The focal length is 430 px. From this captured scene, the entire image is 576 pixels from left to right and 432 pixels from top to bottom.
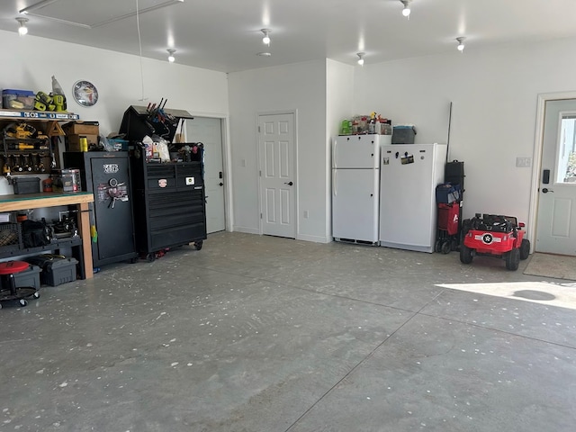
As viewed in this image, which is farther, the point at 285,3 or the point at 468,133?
the point at 468,133

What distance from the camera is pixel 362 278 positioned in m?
4.81

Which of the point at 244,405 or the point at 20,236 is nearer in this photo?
the point at 244,405

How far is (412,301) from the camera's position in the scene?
4070 millimetres

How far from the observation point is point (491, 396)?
2510 mm

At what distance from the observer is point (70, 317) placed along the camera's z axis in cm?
379

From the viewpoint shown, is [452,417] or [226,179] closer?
[452,417]

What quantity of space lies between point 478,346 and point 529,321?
742 millimetres

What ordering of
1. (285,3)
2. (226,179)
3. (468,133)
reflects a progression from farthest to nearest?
(226,179)
(468,133)
(285,3)

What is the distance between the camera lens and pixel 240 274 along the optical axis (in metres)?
5.05

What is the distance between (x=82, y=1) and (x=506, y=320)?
4.55 m

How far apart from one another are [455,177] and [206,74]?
13.7ft

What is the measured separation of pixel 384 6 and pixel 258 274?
3079 mm

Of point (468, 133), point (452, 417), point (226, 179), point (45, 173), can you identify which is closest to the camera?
point (452, 417)

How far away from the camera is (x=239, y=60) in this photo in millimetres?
6340

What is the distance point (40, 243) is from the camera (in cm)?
456

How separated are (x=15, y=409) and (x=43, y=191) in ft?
10.5

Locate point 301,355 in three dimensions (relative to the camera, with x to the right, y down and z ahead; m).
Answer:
(0.10, 0.98, 3.05)

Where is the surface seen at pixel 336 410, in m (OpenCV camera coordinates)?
(0.27, 1.08, 2.40)

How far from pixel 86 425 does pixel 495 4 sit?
4.61 meters

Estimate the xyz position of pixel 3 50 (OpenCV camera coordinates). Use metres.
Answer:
(-3.09, -1.79, 4.68)

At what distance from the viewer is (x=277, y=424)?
7.51 ft

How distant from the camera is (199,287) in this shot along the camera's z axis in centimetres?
457
